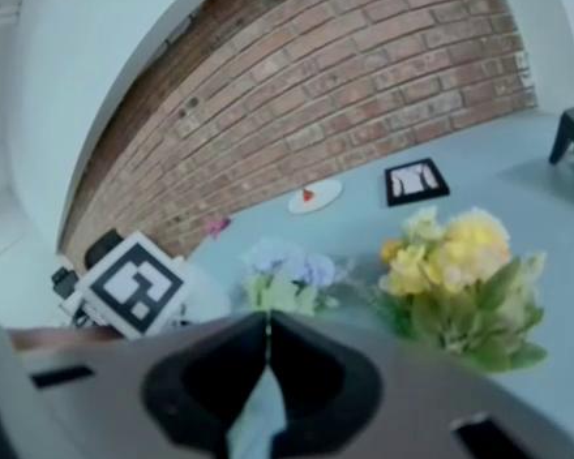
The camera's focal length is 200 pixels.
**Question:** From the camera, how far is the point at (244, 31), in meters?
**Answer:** roughly 0.393 meters

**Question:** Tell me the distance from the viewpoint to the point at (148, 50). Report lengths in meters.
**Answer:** roughly 0.377 meters

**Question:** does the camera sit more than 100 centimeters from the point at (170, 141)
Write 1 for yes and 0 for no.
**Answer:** 0

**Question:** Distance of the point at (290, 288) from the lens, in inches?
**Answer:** roughly 8.8 inches

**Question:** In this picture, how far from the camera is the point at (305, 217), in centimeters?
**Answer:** roughly 47.6 centimeters

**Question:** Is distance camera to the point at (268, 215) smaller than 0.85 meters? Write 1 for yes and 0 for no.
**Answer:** 1

